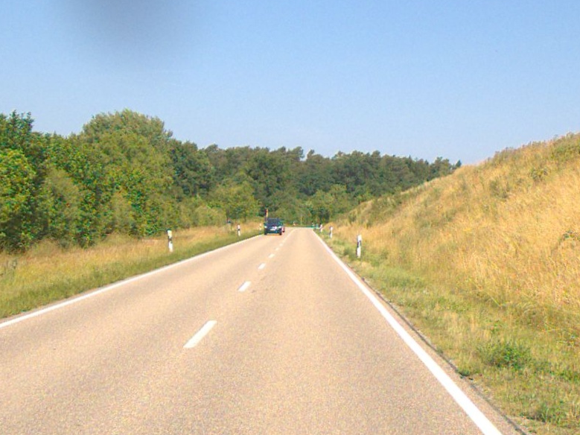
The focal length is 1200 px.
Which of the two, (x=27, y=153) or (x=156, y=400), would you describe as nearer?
(x=156, y=400)

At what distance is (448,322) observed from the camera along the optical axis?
17.3m

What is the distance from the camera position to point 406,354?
45.4 feet

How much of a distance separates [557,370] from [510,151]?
5474 centimetres

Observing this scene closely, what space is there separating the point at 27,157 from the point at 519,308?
120 feet

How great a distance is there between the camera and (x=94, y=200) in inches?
2775

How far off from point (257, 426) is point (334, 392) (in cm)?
177

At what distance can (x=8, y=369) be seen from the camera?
12.2 m

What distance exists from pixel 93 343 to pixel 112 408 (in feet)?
16.7

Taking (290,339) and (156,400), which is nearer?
(156,400)

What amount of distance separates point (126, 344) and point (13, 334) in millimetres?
1981

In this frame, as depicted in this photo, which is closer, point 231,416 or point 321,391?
point 231,416

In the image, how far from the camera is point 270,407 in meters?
9.90

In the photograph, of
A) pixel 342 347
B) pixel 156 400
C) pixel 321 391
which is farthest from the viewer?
pixel 342 347

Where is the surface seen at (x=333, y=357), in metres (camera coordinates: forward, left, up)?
(13.54, -0.49, -1.50)

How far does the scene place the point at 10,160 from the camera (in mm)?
52115

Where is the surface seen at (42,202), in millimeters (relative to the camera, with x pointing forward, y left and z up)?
(58596, 11901, 683)

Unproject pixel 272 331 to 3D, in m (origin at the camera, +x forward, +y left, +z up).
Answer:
(16.76, 0.25, -1.50)

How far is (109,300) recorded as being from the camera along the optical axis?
22554mm

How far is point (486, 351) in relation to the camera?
1341 centimetres

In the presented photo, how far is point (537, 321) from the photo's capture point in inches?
723

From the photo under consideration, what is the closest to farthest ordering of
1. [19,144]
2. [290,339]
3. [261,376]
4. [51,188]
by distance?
[261,376], [290,339], [19,144], [51,188]

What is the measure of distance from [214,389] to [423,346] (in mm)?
4567
